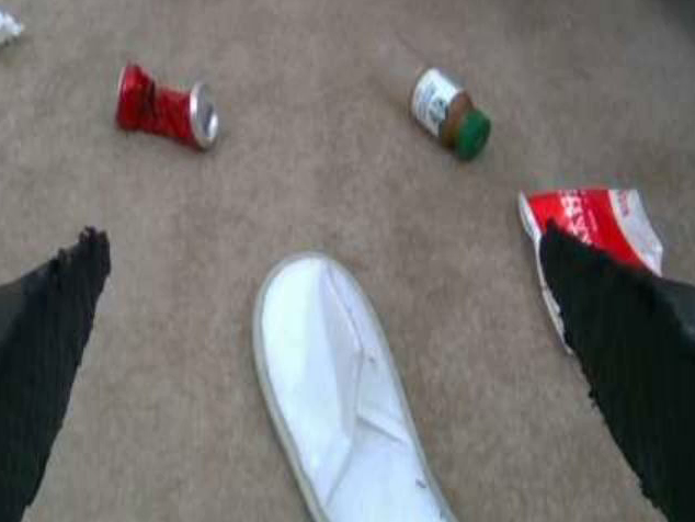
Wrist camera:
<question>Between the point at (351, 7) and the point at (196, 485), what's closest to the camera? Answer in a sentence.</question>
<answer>Of the point at (351, 7) and the point at (196, 485), the shallower in depth is the point at (196, 485).</answer>
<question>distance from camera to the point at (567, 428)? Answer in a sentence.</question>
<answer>The camera is separated from the point at (567, 428) by 0.453 metres.</answer>
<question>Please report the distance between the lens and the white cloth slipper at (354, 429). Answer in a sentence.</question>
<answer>The white cloth slipper at (354, 429) has a depth from the camera of 0.391 metres.</answer>
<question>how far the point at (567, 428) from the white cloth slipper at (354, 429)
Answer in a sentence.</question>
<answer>The segment joining the point at (567, 428) and the white cloth slipper at (354, 429) has a length of 0.182 metres.</answer>
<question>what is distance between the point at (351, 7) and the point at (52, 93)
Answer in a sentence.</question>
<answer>Taking depth into account, the point at (351, 7) and the point at (52, 93) are 0.460 metres apart.</answer>
